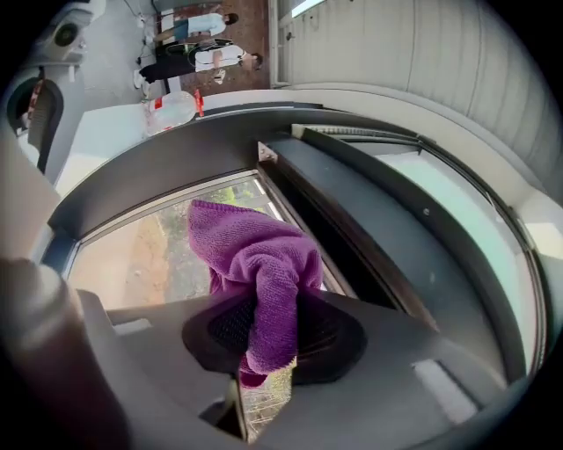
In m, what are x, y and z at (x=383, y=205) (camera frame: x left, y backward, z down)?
(-0.102, -0.112, -0.017)

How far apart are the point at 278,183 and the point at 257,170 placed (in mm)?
90

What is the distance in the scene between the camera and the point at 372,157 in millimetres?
131

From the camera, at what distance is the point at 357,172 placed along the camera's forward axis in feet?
0.48

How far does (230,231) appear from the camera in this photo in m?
0.10

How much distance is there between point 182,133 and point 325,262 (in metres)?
0.29

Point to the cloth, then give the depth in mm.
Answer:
(262, 268), 84 mm

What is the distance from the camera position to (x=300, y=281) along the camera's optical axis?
9.3cm

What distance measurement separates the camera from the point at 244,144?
0.757 ft

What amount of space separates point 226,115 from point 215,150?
0.07 m

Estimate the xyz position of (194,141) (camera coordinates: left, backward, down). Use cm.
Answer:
(14.7, -18.8, -14.1)

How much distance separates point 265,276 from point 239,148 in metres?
0.24

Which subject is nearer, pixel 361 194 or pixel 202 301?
pixel 202 301

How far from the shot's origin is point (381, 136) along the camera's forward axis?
0.30 meters

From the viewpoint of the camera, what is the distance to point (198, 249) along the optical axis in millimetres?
97

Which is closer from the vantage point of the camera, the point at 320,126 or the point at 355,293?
the point at 355,293

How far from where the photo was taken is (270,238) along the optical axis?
3.92 inches

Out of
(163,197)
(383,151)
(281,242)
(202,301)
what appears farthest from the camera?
(383,151)
